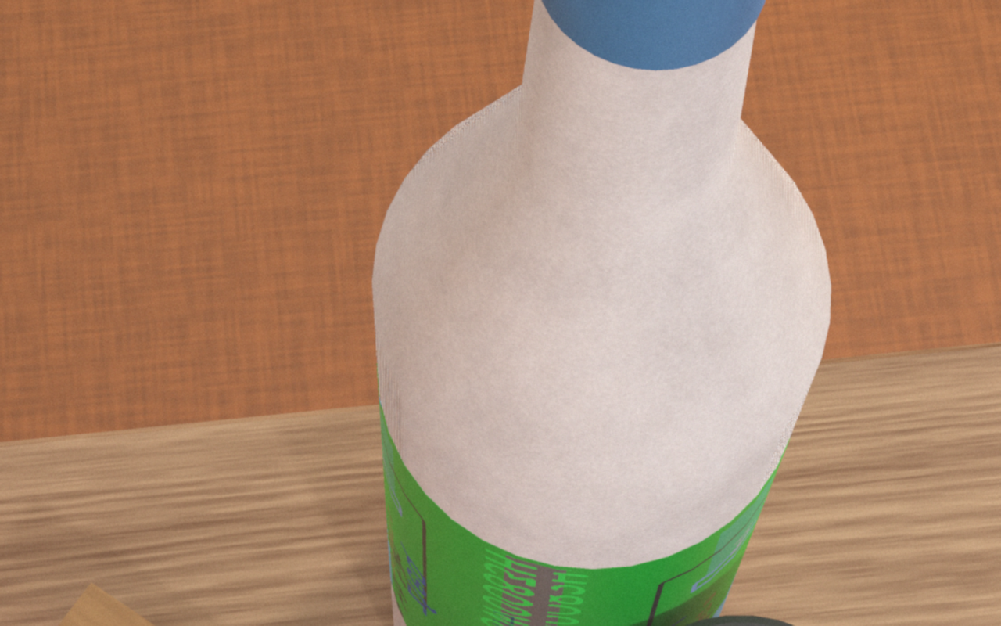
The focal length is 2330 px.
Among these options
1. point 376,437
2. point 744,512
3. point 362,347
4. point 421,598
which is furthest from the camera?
point 362,347

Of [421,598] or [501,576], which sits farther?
[421,598]

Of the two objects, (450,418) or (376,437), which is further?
(376,437)

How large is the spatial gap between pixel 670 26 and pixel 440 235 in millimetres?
88

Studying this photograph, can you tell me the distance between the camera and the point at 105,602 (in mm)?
529

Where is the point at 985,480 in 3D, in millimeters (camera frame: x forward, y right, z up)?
(571, 119, -41)

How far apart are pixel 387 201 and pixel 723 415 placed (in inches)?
48.07

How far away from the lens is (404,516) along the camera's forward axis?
0.44 m

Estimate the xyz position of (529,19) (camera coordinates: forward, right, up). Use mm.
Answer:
(1636, 21, 205)

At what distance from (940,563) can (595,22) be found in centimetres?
31.0

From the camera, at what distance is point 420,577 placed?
460 millimetres

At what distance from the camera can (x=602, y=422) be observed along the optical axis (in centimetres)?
35.8

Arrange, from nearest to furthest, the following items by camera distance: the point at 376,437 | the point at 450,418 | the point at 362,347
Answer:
1. the point at 450,418
2. the point at 376,437
3. the point at 362,347

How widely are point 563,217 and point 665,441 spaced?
0.05 m

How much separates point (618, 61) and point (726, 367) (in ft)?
0.27

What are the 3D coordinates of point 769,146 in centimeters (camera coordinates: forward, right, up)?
(160.1, 18.5, 11.4)

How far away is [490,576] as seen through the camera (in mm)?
422

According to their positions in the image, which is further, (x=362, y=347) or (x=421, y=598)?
(x=362, y=347)

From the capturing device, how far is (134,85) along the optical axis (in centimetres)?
160.7

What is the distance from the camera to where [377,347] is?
39.2 cm

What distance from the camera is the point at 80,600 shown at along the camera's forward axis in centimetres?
52.9

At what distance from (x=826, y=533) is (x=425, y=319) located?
224 mm

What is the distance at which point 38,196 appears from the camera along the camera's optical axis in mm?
1572
